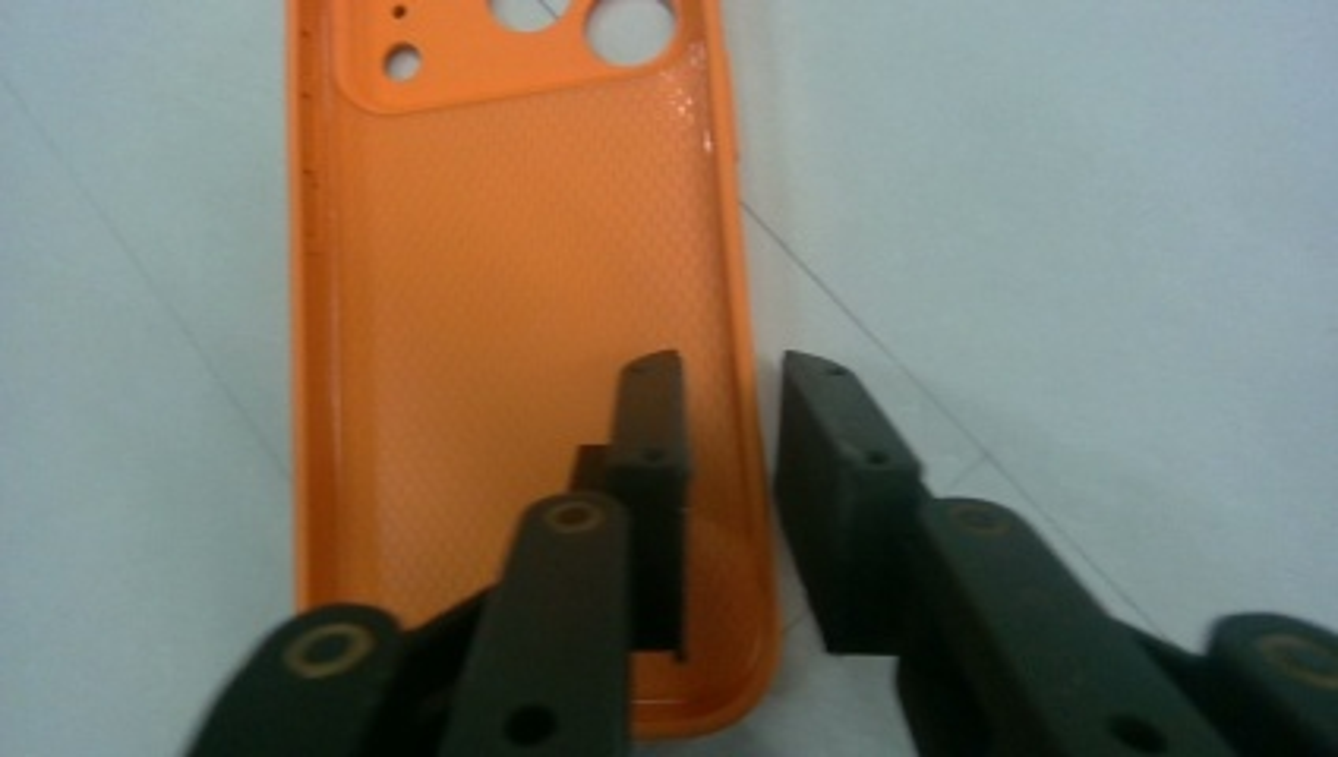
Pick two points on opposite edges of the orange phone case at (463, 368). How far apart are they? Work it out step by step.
True size ≈ 7.8 cm
Opposite edges: (294, 371), (751, 364)
Size in pixels = sqrt((751 - 294)^2 + (371 - 364)^2) = 457 px
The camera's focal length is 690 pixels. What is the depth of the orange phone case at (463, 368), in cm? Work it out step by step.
Distance = focal length * true size / size in pixels = 690 * 7.8 / 457 = 11.8 cm
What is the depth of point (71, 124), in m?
0.139
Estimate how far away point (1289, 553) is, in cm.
10.1
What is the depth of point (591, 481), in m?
0.081
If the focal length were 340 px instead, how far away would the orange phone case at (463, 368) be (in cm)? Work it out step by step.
Distance = focal length * true size / size in pixels = 340 * 7.8 / 457 = 5.8 cm
